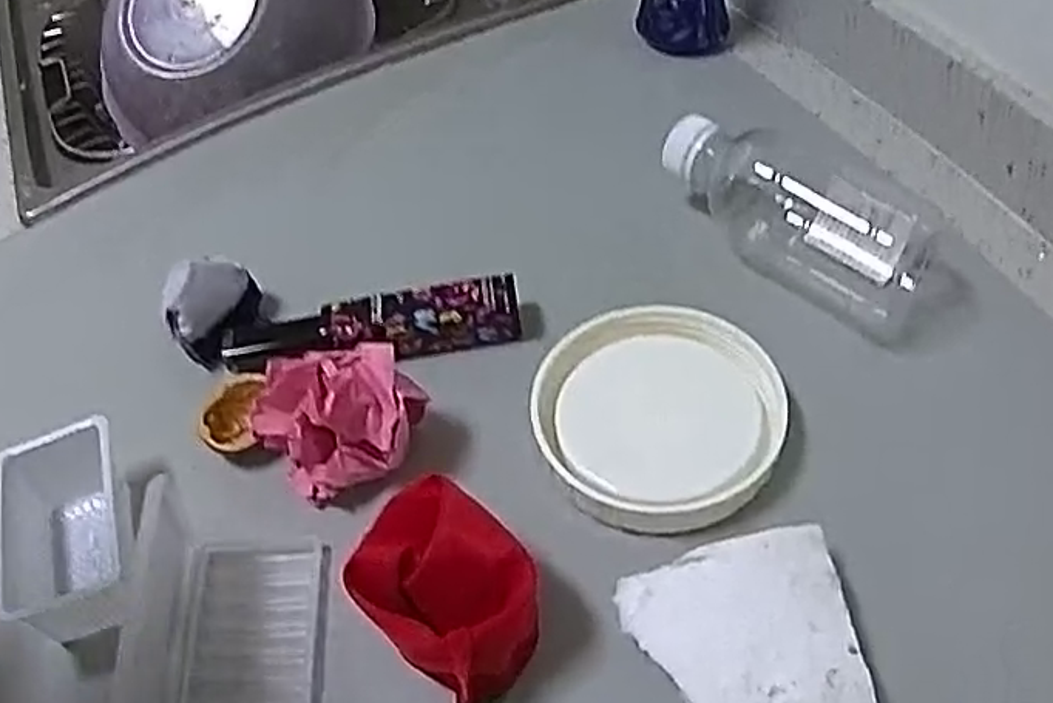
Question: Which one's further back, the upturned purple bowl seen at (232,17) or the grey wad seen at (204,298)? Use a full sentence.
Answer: Between the upturned purple bowl seen at (232,17) and the grey wad seen at (204,298), the object deeper in the scene is the upturned purple bowl.

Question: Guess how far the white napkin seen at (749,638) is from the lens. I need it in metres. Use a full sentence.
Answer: The z-distance from the camera to the white napkin seen at (749,638) is 0.29m.

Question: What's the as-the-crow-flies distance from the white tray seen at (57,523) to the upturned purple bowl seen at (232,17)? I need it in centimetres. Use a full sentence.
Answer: The straight-line distance between the white tray seen at (57,523) and the upturned purple bowl seen at (232,17) is 34cm.

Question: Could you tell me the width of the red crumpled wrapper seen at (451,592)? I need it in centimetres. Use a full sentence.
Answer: The width of the red crumpled wrapper seen at (451,592) is 7cm.

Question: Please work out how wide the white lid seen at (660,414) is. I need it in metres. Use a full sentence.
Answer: The white lid seen at (660,414) measures 0.10m across.

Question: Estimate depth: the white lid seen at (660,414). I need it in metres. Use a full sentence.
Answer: Measured from the camera, the white lid seen at (660,414) is 0.36m away.

